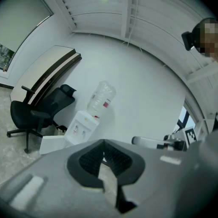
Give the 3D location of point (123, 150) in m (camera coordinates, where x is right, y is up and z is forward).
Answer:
(0.018, -0.048, 0.067)

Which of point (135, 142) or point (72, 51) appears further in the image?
point (72, 51)

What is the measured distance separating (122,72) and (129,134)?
3.896 ft

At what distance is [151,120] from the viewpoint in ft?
3.791

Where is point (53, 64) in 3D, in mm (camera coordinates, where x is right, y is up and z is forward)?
(-929, 774, 706)

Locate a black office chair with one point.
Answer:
(30, 116)

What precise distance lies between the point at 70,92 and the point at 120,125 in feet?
3.433

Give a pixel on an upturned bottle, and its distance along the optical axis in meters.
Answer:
(101, 98), 0.742 meters

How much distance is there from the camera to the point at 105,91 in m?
0.736

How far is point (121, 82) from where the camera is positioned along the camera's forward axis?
1.154 m

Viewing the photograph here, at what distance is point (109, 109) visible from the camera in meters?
1.139

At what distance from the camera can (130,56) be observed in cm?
116.4

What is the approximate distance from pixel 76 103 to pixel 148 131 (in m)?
1.528

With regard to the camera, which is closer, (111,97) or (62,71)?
(111,97)

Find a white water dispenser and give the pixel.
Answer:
[81,129]

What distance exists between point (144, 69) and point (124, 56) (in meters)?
0.499

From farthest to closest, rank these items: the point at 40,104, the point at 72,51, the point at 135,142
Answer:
the point at 72,51 → the point at 40,104 → the point at 135,142

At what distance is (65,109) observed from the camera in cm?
112.4

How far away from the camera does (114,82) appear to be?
1152 millimetres

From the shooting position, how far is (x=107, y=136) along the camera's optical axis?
1131 millimetres
